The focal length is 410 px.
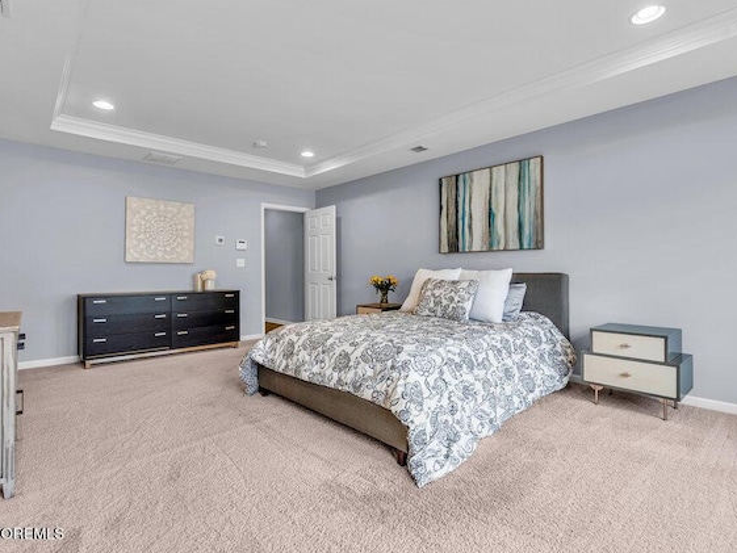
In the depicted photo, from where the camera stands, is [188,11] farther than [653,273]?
No

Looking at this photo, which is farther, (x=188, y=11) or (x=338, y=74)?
(x=338, y=74)

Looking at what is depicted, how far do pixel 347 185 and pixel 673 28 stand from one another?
4208 millimetres

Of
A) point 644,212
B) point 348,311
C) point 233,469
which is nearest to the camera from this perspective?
point 233,469

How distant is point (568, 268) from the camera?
383 cm

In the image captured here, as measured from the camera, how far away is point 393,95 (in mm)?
3468

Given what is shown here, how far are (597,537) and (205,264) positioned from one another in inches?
201

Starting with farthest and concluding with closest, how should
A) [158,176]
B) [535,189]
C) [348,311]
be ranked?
[348,311], [158,176], [535,189]

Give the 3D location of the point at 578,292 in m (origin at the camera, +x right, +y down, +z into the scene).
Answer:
(1.89, 0.14, 3.76)

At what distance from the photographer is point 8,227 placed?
408 centimetres

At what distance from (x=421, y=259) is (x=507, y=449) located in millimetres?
2988

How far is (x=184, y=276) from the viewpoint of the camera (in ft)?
17.4

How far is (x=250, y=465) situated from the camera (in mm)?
2167

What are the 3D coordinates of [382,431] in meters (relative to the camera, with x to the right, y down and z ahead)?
(0.08, 0.89, 2.33)

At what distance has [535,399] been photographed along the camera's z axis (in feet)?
10.2

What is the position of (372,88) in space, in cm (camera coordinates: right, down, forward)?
(3, -153, 333)

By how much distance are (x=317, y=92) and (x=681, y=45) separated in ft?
8.17

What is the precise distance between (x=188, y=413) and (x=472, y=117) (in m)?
3.41

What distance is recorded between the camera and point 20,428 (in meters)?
2.58

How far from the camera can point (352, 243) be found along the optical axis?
606cm

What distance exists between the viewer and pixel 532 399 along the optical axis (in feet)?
9.95

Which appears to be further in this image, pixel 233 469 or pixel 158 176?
pixel 158 176

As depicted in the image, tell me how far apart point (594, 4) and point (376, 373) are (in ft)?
7.91
